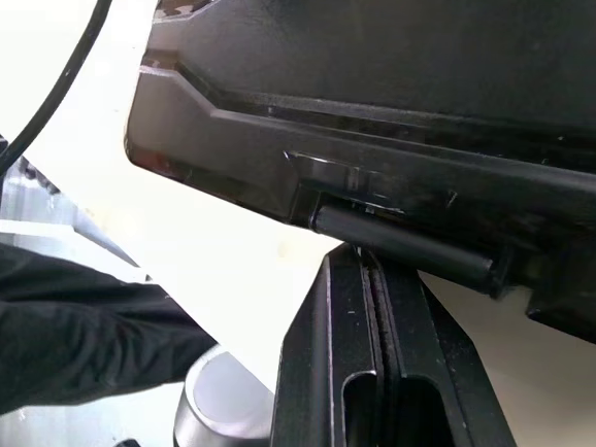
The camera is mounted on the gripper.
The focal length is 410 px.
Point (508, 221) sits 6 cm from the camera.
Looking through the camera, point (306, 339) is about 6 cm away.
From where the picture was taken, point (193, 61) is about 11 cm away.
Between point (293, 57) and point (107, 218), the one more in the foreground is point (293, 57).
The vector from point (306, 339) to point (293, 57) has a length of 6 cm.
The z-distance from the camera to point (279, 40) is 9 cm.
